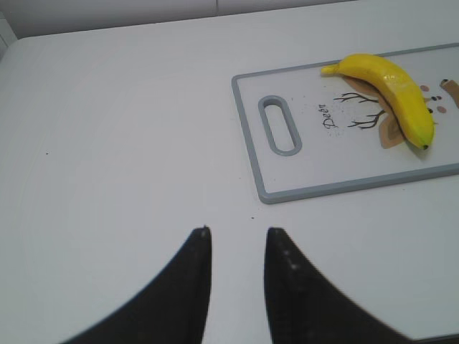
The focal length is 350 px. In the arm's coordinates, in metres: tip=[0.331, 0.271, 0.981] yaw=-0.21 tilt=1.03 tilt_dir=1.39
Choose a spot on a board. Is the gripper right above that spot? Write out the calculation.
Board: pixel (308, 172)
Spot straight below the gripper: below the image
Error right in the image: about 0.078 m
Error up in the image: about 0.199 m
Image right, in the arm's axes = (cos(yaw), sin(yaw)) = (cos(-0.21), sin(-0.21)) = (0.978, -0.208)
Image up, in the arm's axes = (-sin(yaw), cos(yaw)) = (0.208, 0.978)
Move = error right * image right + error up * image up = 0.078 * (0.978, -0.208) + 0.199 * (0.208, 0.978) = (0.118, 0.178) m
Goal = tip + move = (0.331, 0.271) + (0.118, 0.178) = (0.449, 0.449) m
Distance to move = sqrt(0.118^2 + 0.178^2) = 0.214 m
Lined up (within 0.02 m)? 0.214 >= 0.02, so no
